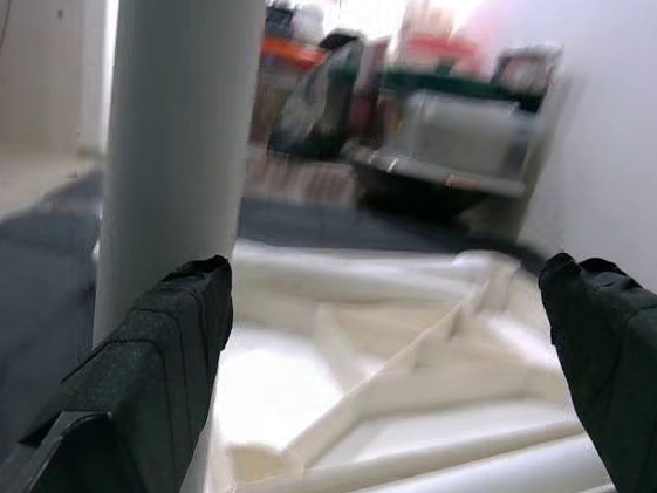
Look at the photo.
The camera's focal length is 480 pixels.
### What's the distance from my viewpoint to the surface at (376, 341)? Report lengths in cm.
Roughly 37.9 centimetres.

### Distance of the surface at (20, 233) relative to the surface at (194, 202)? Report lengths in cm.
43.7 centimetres

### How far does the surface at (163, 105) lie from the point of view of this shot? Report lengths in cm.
The camera is 9.5 centimetres from the surface at (163, 105).

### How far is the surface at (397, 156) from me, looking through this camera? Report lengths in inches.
Roughly 33.7 inches from the viewpoint.

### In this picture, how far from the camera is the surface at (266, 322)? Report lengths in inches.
Around 14.4 inches.

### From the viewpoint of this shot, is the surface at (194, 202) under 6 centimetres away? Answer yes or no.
No

